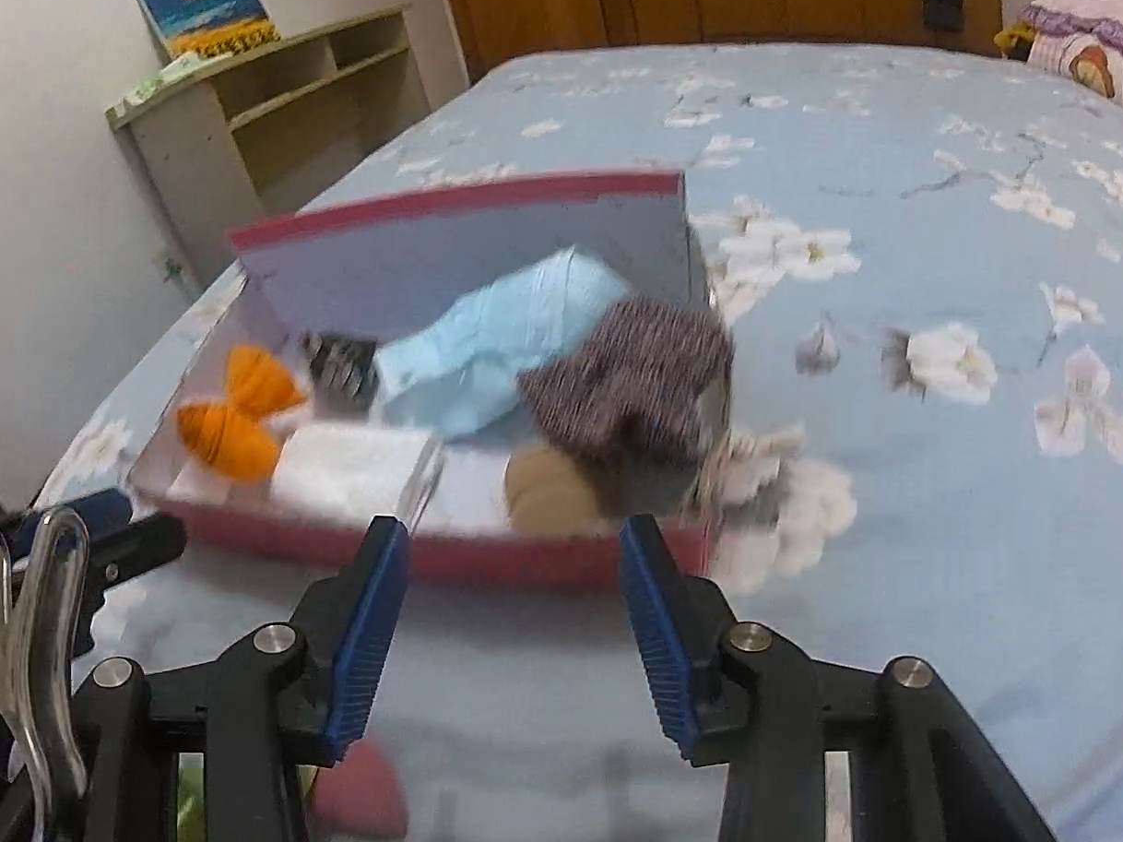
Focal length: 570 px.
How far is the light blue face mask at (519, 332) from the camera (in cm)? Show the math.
Actual size ~ 12.8 cm
Opposite edges: (383, 418), (614, 273)
Size in the image = sqrt((614 - 383)**2 + (418 - 273)**2) = 273 px
Distance from the camera = focal length * actual size / size in the image = 570 * 12.8 / 273 = 26.7 cm
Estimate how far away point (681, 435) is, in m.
0.18
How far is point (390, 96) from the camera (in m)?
2.02
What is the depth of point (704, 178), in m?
0.45
